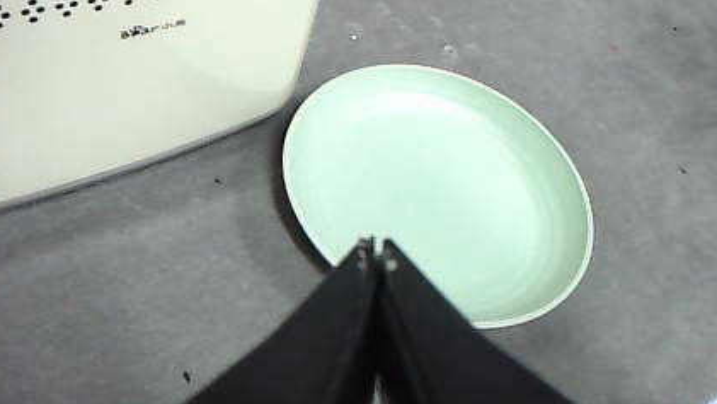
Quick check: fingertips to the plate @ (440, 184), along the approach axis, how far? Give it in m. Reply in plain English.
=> To be level with the plate @ (440, 184), the gripper must still advance 0.344 metres.
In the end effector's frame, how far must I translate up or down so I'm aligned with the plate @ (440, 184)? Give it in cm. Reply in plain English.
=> The up/down offset of the plate @ (440, 184) from the tool axis, in the gripper's own frame, is 15.4 centimetres down.
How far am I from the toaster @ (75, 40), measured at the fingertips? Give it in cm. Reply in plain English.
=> The gap between the jaw tips and the toaster @ (75, 40) is about 25.3 centimetres.
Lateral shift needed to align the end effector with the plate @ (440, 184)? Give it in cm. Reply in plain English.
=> The arm's lateral step to align the jaws with the plate @ (440, 184) is 4.3 centimetres to the right.
